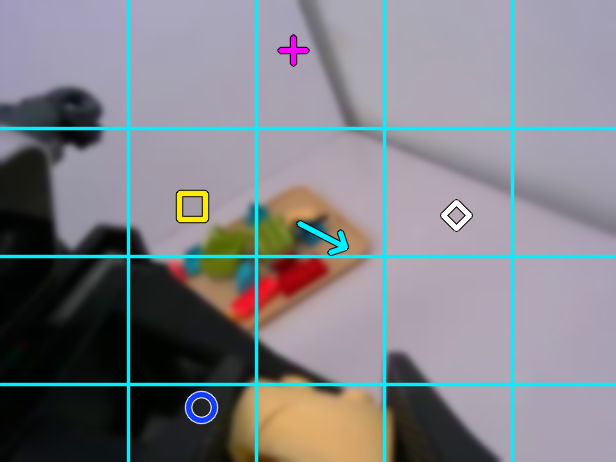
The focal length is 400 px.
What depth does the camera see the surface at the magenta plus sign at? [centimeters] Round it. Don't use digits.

Seventy-seven centimetres

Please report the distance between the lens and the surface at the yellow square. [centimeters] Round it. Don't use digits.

Eighty-one centimetres

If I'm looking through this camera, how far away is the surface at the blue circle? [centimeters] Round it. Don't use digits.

Seven centimetres

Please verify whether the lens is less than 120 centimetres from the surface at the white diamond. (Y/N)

Y

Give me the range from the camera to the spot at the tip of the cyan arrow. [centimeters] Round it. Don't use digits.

Fifty-five centimetres

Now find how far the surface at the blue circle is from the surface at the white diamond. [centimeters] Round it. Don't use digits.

Fifty centimetres

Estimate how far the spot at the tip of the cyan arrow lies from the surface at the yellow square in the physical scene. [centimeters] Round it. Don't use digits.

Forty centimetres

